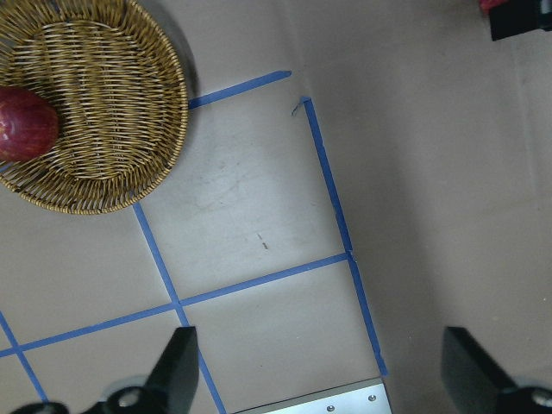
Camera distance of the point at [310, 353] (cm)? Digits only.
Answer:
55.1
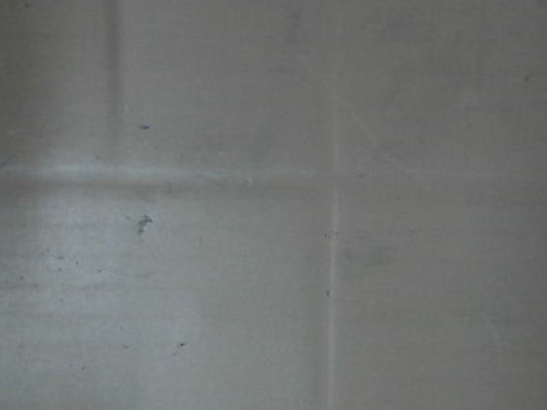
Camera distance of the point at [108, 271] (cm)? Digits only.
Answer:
44.3
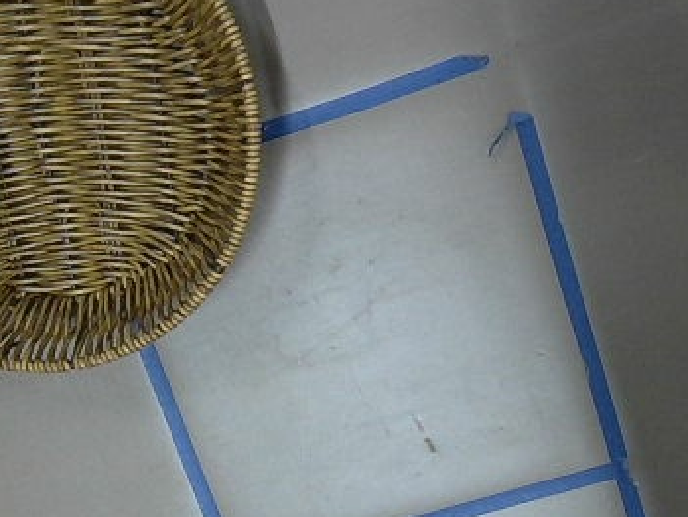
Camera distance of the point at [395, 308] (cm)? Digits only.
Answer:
50.2
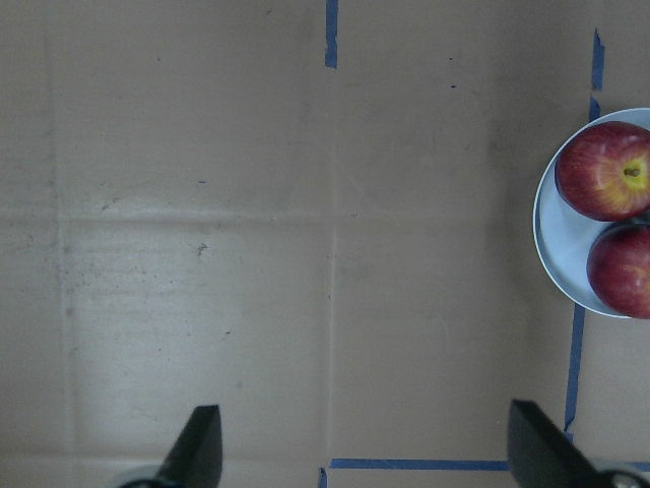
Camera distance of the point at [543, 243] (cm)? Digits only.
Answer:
41.7
